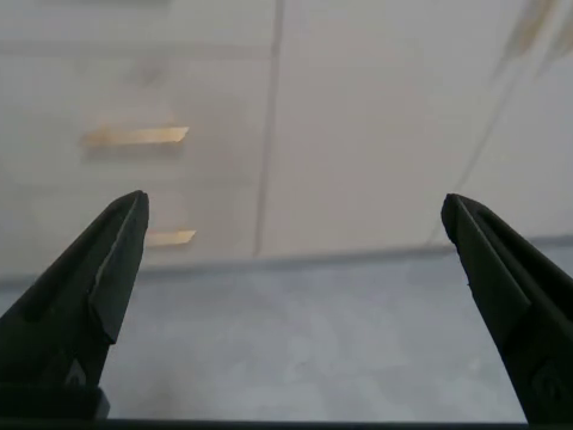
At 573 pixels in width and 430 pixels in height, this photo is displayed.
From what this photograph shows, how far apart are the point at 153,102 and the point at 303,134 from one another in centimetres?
26.8

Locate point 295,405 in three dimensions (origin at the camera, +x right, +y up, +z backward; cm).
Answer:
(1.7, -36.9, -75.4)

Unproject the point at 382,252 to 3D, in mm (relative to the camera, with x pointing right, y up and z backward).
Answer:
(249, -97, -1027)

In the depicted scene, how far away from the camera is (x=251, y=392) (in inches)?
30.04

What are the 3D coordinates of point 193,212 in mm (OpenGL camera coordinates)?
(-189, 7, -784)

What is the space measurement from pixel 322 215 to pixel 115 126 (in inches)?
18.23

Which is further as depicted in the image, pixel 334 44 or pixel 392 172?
pixel 392 172

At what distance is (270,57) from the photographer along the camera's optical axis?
59.7cm

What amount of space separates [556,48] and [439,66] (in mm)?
205

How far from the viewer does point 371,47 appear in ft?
2.046

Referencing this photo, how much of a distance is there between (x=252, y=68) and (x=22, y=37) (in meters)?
0.314

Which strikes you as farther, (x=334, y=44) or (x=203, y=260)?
(x=203, y=260)

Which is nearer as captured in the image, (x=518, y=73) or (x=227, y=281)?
(x=518, y=73)

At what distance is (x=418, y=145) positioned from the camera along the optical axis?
78.5cm

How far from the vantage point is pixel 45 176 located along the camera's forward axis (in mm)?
644

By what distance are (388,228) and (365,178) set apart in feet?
0.609

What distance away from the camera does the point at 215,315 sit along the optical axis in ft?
2.862

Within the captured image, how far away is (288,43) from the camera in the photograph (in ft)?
1.930

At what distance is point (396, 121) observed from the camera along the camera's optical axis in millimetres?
739

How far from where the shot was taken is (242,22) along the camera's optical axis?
0.548m

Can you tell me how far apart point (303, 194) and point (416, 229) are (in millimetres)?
334
